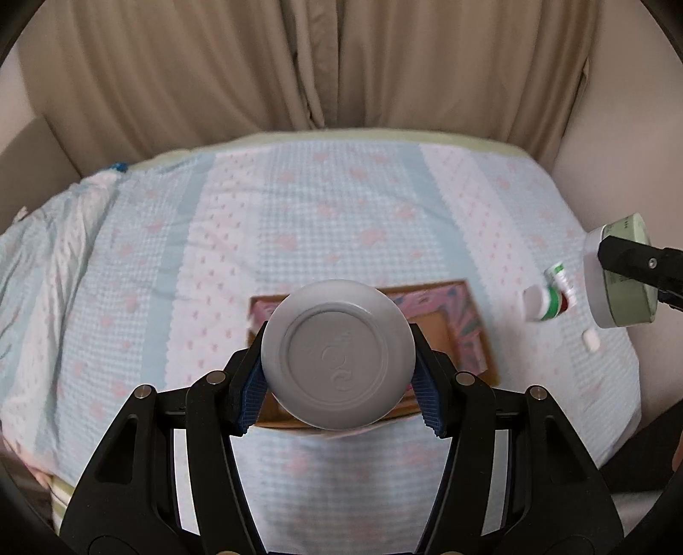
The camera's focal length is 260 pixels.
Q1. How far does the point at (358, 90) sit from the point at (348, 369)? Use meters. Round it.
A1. 0.85

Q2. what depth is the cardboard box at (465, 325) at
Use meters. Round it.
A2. 0.35

